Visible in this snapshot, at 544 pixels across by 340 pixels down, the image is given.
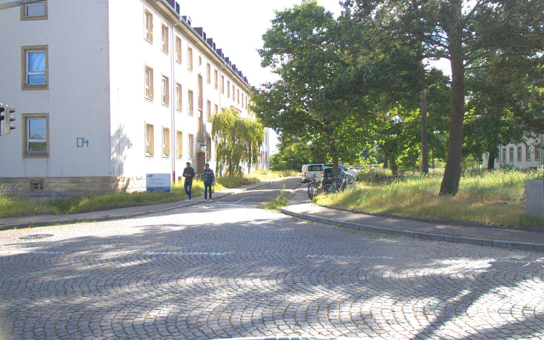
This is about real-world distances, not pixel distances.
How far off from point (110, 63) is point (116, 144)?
13.4 feet

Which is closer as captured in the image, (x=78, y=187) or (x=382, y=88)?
(x=382, y=88)

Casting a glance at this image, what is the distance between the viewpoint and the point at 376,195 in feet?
60.0

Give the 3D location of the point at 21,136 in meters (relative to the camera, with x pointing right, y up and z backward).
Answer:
(-13.62, 1.59, -24.48)

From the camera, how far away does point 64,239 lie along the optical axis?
10.3 meters

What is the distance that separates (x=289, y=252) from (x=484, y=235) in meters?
4.70

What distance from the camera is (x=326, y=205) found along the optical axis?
17341mm

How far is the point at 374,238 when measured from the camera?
1007 cm

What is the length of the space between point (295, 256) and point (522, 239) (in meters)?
5.10

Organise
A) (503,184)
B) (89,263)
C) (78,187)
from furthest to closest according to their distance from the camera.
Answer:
(78,187), (503,184), (89,263)

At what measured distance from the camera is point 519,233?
10.2m

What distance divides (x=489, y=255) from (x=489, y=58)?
1325cm

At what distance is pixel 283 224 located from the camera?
12.7 m

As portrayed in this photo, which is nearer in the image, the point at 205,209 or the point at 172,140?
the point at 205,209

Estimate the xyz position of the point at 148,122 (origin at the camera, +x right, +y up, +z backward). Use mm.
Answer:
(-8074, 2695, -28942)

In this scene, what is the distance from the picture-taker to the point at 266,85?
3259 cm

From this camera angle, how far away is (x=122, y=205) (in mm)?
20385

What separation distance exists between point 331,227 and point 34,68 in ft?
67.0

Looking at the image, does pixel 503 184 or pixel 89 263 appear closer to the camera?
pixel 89 263

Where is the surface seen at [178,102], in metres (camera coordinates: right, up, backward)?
(-7.59, 4.77, -35.60)

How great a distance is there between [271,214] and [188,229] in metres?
4.52

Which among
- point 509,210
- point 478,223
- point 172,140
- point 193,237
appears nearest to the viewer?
point 193,237

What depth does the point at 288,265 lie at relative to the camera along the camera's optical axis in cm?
701
